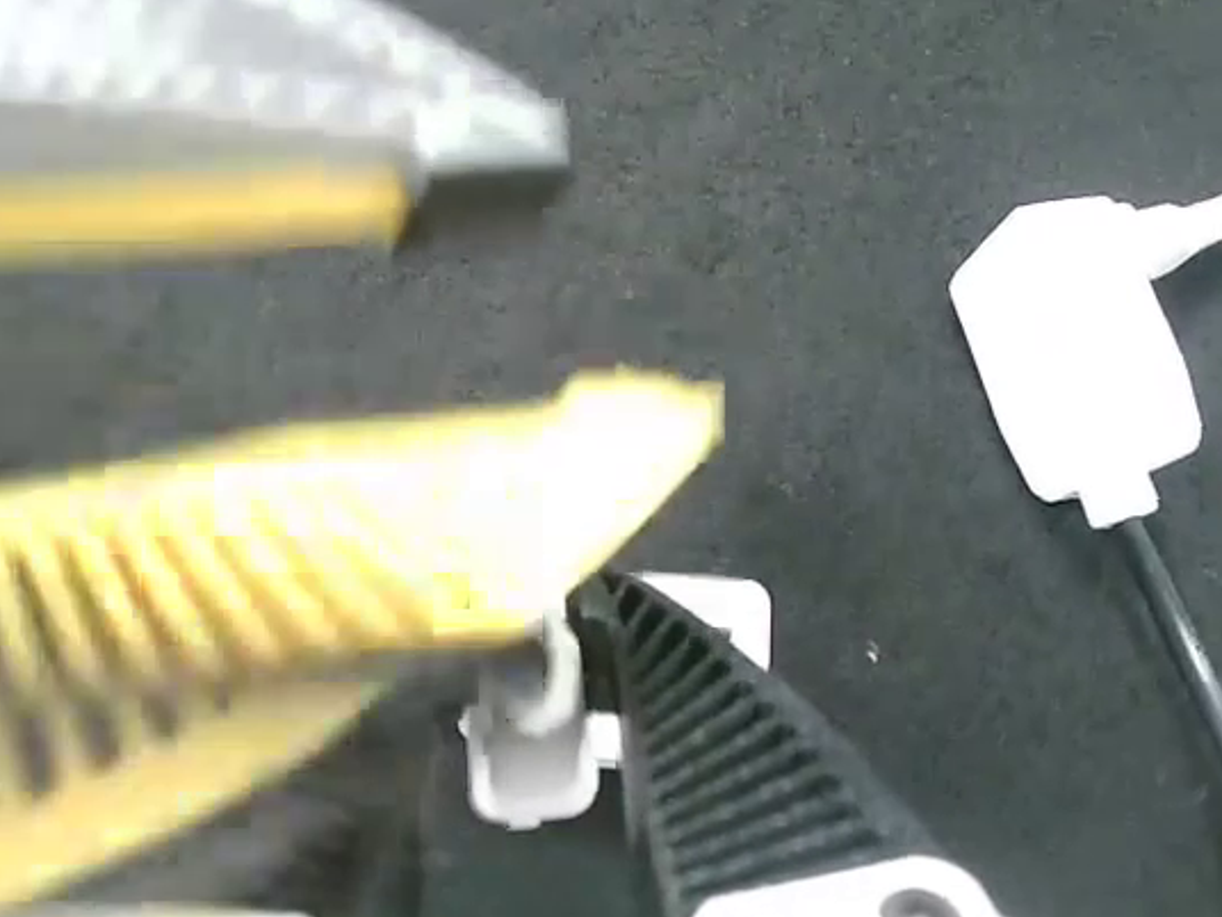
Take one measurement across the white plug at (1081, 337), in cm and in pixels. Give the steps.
Actual size ≈ 5.3 cm
Opposite edges: (1041, 497), (1116, 201)
Apparent size = sqrt((1116 - 1041)^2 + (497 - 201)^2) = 305 px
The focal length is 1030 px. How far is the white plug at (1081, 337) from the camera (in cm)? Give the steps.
Depth = focal length * actual size / apparent size = 1030 * 5.3 / 305 = 17.9 cm
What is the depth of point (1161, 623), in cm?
18.0
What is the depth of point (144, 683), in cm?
6.5
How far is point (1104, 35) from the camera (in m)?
0.229
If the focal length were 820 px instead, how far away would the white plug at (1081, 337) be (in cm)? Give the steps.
Depth = focal length * actual size / apparent size = 820 * 5.3 / 305 = 14.2 cm
